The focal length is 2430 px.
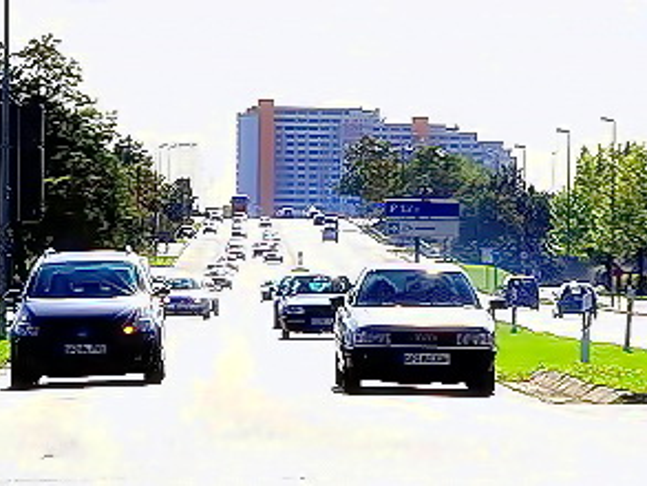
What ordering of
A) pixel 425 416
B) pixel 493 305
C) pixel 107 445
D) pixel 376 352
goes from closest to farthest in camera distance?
pixel 107 445
pixel 425 416
pixel 376 352
pixel 493 305

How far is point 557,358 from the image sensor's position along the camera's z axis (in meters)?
39.4

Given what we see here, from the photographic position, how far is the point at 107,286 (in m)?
30.3

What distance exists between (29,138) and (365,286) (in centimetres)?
2505

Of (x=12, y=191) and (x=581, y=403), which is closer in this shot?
(x=581, y=403)

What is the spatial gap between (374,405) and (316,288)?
3273cm

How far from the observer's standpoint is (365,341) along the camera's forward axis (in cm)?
2770

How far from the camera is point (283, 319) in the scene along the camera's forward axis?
53581 millimetres

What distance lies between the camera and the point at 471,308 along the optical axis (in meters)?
28.7

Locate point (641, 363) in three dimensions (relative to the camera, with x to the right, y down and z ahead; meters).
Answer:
(4.70, 1.78, 35.71)

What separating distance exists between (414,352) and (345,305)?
2230mm

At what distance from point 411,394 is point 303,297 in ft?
88.4

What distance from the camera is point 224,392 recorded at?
2817 centimetres

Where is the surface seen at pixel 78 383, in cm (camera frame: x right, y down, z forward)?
(-309, 177, 3085)

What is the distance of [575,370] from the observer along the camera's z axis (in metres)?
30.7

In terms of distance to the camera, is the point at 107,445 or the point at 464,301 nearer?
the point at 107,445

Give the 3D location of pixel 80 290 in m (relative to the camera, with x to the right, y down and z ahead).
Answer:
(-2.98, 0.58, 30.05)

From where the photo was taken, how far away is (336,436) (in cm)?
2018

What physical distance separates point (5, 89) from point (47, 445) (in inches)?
1430

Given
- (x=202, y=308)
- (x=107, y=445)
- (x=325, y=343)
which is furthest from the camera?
(x=202, y=308)

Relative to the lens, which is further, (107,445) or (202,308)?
(202,308)

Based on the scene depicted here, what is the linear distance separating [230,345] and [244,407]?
23.3 meters

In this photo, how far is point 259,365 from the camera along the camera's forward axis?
3741cm
